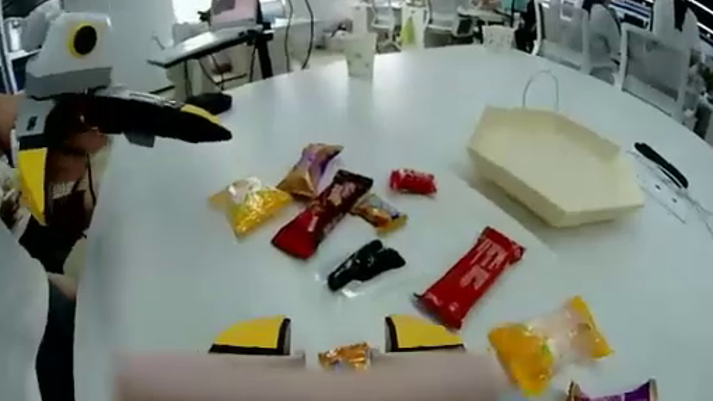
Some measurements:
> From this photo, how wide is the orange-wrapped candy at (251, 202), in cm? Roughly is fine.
4 centimeters
